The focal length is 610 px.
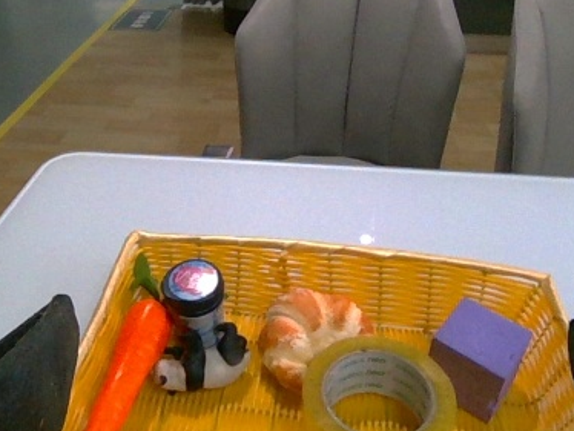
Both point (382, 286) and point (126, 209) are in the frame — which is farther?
point (126, 209)

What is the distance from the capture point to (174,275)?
1.574ft

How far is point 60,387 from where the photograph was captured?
0.093 meters

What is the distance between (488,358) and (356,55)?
27.16 inches

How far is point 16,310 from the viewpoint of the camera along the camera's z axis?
1.926 feet

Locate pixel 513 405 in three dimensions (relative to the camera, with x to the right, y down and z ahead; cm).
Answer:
(17.8, 15.0, 49.4)

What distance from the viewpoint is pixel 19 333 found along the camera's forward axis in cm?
8.7

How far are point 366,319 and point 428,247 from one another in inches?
7.76

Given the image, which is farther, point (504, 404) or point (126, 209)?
point (126, 209)

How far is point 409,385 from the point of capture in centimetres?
47.1

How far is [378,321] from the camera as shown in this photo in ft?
1.842

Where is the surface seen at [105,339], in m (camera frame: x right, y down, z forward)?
(-0.140, 0.095, 0.468)

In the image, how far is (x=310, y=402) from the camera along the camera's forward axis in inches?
16.94

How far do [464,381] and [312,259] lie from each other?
16.2 cm

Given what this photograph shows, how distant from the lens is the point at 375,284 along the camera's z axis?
1.819ft

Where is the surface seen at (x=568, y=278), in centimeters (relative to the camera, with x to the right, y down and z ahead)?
(29.0, 6.4, 64.5)

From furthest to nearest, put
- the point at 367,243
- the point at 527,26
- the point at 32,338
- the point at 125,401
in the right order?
the point at 527,26
the point at 367,243
the point at 125,401
the point at 32,338

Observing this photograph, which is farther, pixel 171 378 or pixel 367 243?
pixel 367 243

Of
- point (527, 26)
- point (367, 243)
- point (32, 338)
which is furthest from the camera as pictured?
point (527, 26)

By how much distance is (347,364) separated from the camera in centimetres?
46.9

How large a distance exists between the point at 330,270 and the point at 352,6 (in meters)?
0.611

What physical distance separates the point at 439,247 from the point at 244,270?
24.6 cm

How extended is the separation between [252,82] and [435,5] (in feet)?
1.043
